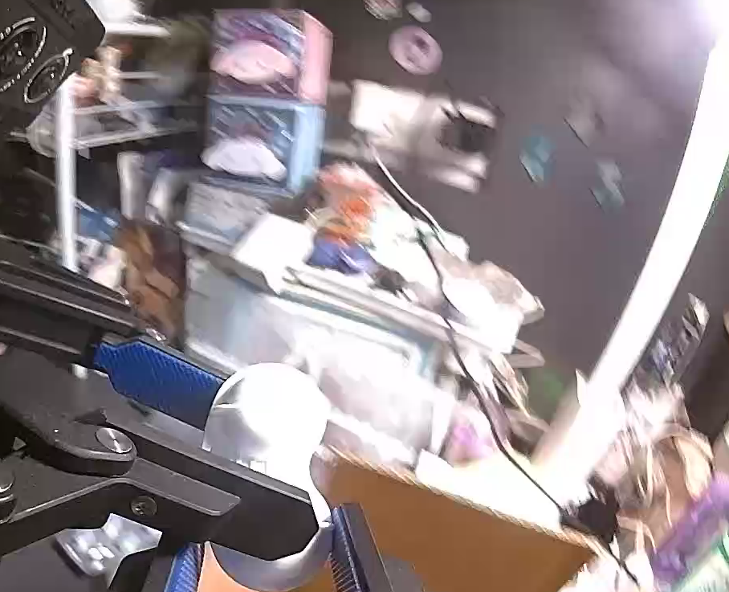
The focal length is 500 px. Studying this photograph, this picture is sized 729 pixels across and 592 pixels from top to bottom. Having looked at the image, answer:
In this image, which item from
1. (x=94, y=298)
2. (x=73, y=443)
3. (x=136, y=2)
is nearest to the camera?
(x=73, y=443)

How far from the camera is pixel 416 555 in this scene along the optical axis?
20.9cm

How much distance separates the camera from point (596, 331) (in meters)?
0.524

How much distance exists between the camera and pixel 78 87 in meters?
0.366

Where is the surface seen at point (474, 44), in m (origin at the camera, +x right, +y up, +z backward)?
(0.131, 0.275, -0.482)

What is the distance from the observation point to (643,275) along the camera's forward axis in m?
0.354

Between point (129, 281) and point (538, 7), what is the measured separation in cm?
55.2

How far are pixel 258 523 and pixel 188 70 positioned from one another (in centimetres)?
58.1

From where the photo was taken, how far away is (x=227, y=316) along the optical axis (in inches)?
17.05

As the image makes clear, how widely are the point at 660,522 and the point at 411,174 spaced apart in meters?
0.460

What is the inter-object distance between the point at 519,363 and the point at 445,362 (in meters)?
0.179

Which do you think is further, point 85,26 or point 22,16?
point 85,26

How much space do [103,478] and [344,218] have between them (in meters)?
0.414

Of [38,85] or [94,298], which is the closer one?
[38,85]

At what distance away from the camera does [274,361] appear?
0.419 m

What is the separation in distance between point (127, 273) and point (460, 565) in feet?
1.538

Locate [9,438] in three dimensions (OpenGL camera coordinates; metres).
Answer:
(-0.057, -0.021, -0.062)

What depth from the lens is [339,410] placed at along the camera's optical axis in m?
0.402

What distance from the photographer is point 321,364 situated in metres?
0.414

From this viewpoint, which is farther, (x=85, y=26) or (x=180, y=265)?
(x=180, y=265)

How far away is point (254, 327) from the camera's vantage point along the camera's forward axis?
1.407 ft

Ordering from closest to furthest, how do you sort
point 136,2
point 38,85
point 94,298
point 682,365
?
point 38,85
point 94,298
point 136,2
point 682,365

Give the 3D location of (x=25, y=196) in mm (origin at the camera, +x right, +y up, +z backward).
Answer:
(-348, 124, -430)
